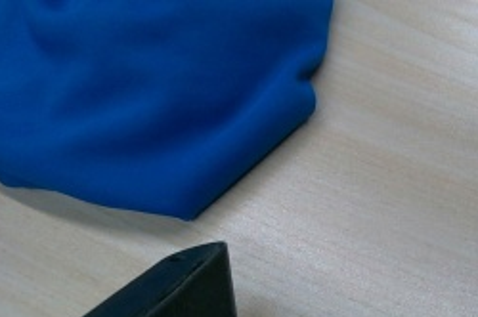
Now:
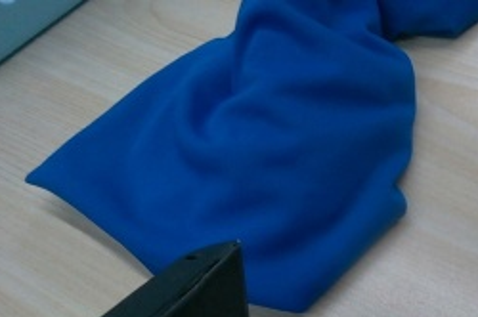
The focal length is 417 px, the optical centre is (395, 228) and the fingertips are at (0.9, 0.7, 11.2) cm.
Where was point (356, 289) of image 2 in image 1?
[255, 194]
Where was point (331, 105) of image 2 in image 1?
out of view
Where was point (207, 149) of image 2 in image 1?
[62, 28]
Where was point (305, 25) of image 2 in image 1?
out of view
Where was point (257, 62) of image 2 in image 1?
out of view
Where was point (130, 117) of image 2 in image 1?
out of view
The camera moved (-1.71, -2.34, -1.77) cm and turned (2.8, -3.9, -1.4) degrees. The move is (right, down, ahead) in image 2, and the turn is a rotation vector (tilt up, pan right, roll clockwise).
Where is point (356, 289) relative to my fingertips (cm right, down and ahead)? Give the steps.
Match in image 1: (255, 194)
Lens distortion: small
Without the rotation = (255, 194) rotated by (-2.8, 3.9, 1.4) degrees = (287, 212)
Disparity in y = 212 - 289 = -77 px
Pixels from centre = 212 - 228 = -16 px
Depth = (focal length * move down - pixels from centre * move ahead) / disparity = (417 * (-2.34) - (-16) * (-1.77)) / (-77) = (-975.78 - 28.32) / (-77) = -1004.1 / (-77) = 13.0 cm
Right of the camera = (x - centre x) * depth / focal length = (356 - 395) * 13.0 / 417 = -1.2 cm
Down from the camera = (y - centre y) * depth / focal length = (289 - 228) * 13.0 / 417 = 1.9 cm
Offset = (right, down, depth) - fingertips = (-1.2, 1.9, 13.0) - (0.9, 0.7, 11.2) = (-2.1, 1.2, 1.8) cm
Is that point where the fingertips would close? maybe
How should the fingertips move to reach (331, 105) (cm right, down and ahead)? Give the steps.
Match in image 1: out of view, so can't triangulate
Estimated depth: about 13.4 cm
Right of the camera = (x - centre x) * depth / focal length = (331 - 395) * 13.4 / 417 = -2.1 cm
Down from the camera = (y - centre y) * depth / focal length = (105 - 228) * 13.4 / 417 = -4.0 cm
Offset = (right, down, depth) - fingertips = (-2.1, -4.0, 13.4) - (0.9, 0.7, 11.2) = (-3.0, -4.7, 2.2) cm
Is that point where the fingertips would close? no
